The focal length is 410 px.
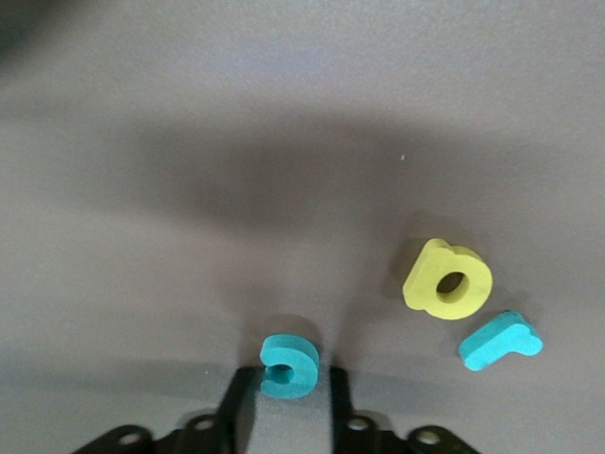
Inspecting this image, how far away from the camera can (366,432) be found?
4.36 inches

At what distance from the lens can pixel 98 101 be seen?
0.12 m

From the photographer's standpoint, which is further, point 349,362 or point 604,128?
point 349,362

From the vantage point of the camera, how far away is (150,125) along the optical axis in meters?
0.12

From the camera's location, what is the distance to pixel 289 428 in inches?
6.43

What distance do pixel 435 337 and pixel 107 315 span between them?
11.9 centimetres

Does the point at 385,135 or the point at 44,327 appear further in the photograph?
the point at 44,327

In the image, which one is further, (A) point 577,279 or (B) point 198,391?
(B) point 198,391

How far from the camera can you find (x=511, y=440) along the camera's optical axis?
0.524 ft

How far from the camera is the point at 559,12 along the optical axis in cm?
10.3

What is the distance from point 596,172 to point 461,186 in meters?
0.04

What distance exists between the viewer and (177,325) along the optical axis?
146mm

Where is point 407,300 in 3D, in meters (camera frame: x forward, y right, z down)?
(0.130, 0.034, 0.024)

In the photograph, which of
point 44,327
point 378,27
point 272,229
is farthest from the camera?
point 44,327

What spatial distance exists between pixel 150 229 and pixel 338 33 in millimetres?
82

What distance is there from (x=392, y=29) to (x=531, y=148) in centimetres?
5.3

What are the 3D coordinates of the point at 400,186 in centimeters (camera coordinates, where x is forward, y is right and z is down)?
(12.2, 3.0, -1.2)

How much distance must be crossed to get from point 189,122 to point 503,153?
0.09 m

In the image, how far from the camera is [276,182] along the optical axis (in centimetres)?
12.4

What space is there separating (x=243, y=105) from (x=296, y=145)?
0.02m

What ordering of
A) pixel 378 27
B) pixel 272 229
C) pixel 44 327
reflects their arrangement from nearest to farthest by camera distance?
pixel 378 27
pixel 272 229
pixel 44 327

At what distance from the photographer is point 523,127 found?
0.11 metres

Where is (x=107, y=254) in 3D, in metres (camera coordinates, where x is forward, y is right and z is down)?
(0.137, -0.065, 0.009)
